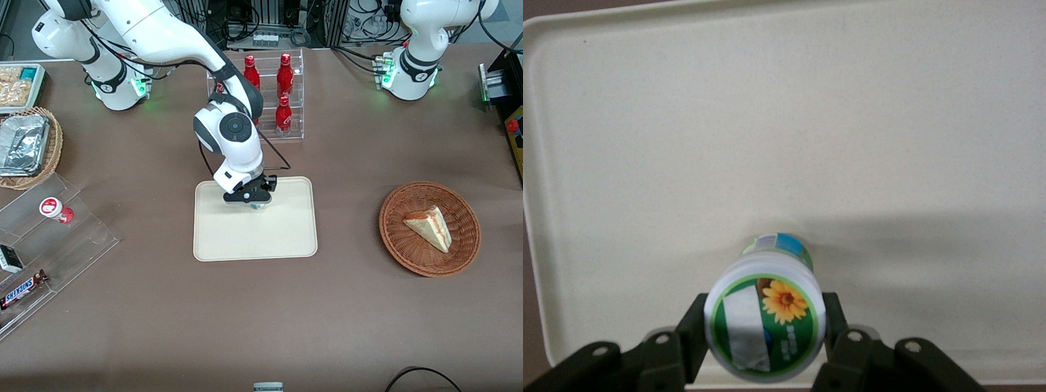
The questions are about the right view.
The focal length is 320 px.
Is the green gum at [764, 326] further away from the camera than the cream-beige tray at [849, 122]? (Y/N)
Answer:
N
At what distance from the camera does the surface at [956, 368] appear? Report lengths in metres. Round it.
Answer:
The surface at [956, 368] sits about 0.09 metres away.
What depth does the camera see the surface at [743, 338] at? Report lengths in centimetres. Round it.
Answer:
About 13 centimetres from the camera.
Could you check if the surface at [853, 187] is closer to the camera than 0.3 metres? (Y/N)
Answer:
Y
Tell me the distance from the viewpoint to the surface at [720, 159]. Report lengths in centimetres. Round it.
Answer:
The depth is 22 centimetres.
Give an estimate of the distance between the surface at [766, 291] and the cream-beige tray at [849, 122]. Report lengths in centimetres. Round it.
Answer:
Somewhere around 13 centimetres.
